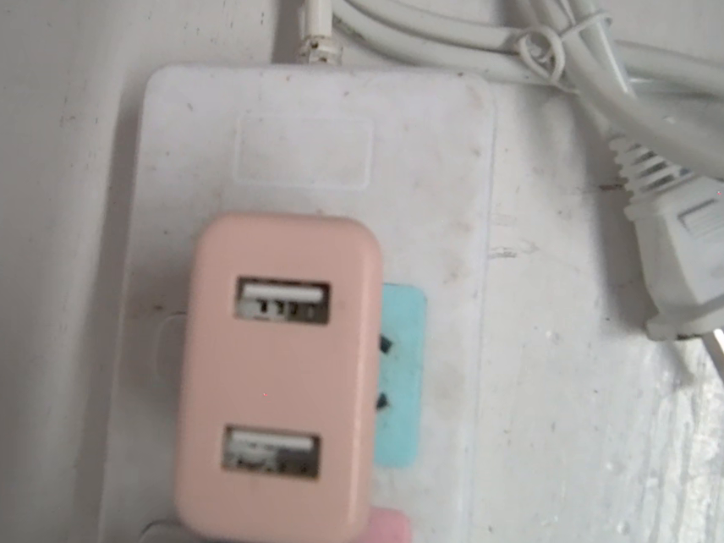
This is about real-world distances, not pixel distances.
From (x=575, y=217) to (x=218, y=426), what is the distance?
109 millimetres

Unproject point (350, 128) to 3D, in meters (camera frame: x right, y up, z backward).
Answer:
(-0.003, 0.028, -0.121)

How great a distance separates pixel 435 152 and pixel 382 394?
48mm

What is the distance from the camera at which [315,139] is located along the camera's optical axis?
0.398ft

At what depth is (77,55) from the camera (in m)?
0.15

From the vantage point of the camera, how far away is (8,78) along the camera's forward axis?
154mm

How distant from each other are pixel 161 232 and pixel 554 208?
96mm

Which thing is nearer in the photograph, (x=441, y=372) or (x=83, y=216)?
(x=441, y=372)

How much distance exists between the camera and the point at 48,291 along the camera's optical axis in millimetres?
150

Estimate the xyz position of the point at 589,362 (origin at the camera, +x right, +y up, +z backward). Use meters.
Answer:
(0.053, -0.020, -0.148)

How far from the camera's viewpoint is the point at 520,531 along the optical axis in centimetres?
14.6

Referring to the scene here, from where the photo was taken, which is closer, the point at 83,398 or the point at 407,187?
the point at 407,187

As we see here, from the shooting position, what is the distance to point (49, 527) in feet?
0.48

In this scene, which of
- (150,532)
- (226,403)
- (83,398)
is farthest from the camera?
(83,398)

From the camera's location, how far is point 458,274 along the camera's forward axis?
0.12 metres

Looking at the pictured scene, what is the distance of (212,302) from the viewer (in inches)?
2.89

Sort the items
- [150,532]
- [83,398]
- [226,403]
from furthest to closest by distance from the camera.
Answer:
1. [83,398]
2. [150,532]
3. [226,403]

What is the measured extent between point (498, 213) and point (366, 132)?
46 millimetres

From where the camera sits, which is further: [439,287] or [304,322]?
[439,287]

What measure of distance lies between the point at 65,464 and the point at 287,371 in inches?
4.34

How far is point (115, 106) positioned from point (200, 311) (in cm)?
10.6

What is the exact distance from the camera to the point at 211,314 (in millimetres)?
73

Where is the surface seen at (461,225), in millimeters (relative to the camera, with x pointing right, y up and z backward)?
(19, 9, -121)
